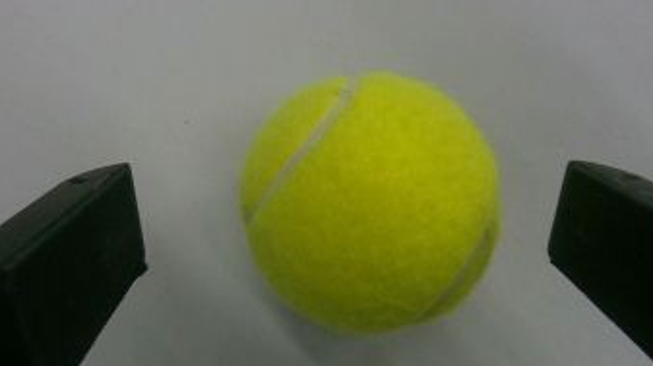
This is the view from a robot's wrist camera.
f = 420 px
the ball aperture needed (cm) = 5.9
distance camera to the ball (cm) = 8.2
